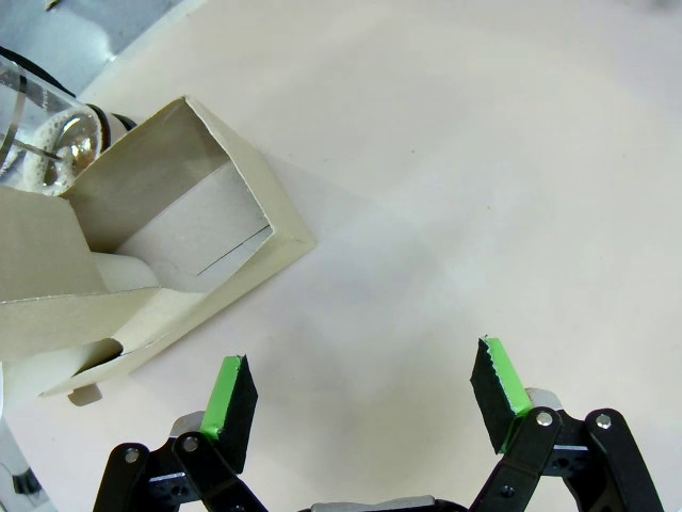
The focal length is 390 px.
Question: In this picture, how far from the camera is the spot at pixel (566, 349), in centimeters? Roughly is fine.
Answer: The camera is 22 centimeters from the spot at pixel (566, 349).

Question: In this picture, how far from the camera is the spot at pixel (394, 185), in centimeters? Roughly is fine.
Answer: The camera is 24 centimeters from the spot at pixel (394, 185).

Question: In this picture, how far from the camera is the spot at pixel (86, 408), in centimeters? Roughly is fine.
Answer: The camera is 27 centimeters from the spot at pixel (86, 408).

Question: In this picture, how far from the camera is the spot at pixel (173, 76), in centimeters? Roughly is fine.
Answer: The camera is 27 centimeters from the spot at pixel (173, 76).

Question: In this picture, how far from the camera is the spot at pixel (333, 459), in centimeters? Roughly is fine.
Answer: The camera is 24 centimeters from the spot at pixel (333, 459).

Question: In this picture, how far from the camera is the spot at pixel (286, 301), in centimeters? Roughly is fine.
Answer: The camera is 25 centimeters from the spot at pixel (286, 301).

